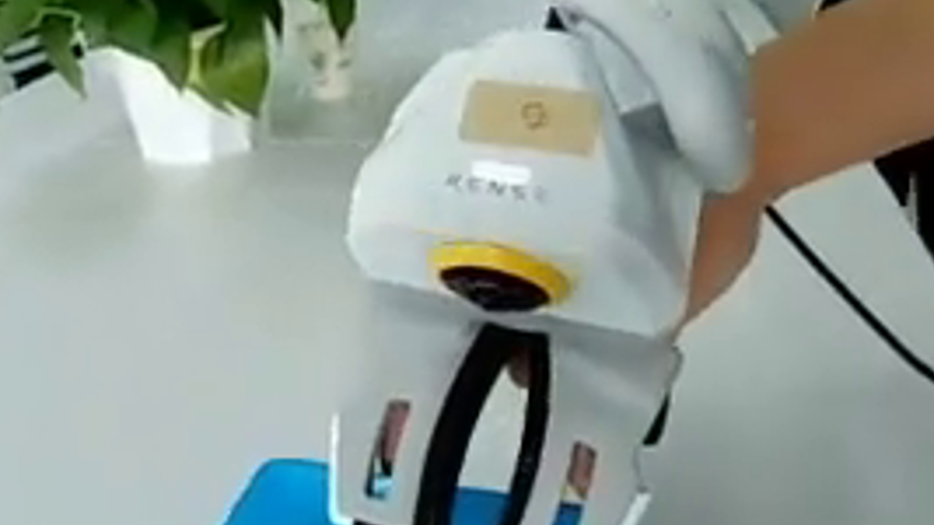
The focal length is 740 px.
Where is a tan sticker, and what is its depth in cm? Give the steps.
Location: (508, 113)
Endpoints: (467, 111), (599, 125)
Size in pixels = sqrt((599 - 467)^2 + (125 - 111)^2) = 133 px
Real size: about 2.4 cm
Depth = focal length * real size / size in pixels = 740 * 2.4 / 133 = 13.4 cm
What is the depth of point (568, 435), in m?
0.18
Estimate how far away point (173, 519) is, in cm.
30.1
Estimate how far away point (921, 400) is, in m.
0.32
